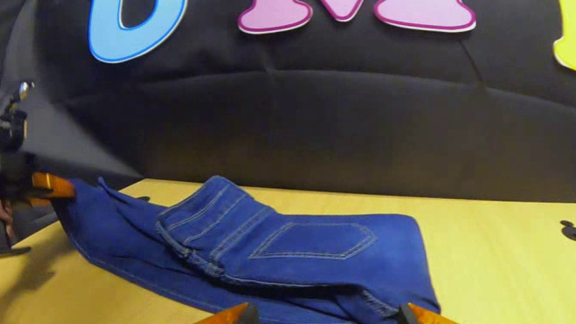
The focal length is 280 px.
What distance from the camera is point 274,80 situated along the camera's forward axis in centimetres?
42.6

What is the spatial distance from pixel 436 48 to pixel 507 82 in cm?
12.8

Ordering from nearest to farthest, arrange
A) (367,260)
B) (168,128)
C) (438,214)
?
1. (367,260)
2. (438,214)
3. (168,128)

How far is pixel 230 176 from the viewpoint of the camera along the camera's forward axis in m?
0.566

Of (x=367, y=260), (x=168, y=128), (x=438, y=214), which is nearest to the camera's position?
(x=367, y=260)

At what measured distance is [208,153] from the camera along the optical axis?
21.73 inches

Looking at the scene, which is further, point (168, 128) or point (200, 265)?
point (168, 128)

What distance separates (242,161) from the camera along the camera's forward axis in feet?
1.754

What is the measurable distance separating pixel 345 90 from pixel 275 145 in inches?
6.53

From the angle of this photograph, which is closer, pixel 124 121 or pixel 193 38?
pixel 193 38

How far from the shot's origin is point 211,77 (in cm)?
45.1

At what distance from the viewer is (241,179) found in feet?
1.839

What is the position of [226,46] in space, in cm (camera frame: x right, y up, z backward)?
(-10.7, 22.0, -41.6)

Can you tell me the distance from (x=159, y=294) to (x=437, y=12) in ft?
1.869

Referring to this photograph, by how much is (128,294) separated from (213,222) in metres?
0.171

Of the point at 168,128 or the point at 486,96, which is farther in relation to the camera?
the point at 168,128

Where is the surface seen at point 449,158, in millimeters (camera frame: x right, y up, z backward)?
(263, 13, -397)

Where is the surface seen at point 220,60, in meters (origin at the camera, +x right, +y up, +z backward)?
(-0.118, 0.196, -0.431)

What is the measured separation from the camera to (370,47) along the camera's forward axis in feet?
1.176

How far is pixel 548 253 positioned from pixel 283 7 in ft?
1.840

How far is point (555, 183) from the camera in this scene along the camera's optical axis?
32.9 cm

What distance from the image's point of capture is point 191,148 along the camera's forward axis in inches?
21.88

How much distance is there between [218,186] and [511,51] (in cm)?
48.8
